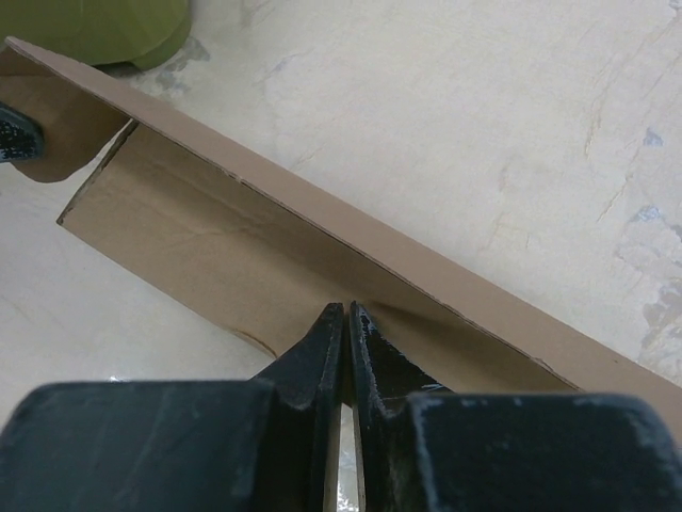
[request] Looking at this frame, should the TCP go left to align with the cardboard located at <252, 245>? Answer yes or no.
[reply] Yes.
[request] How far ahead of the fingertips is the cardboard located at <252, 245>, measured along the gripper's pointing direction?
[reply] 0.024 m.
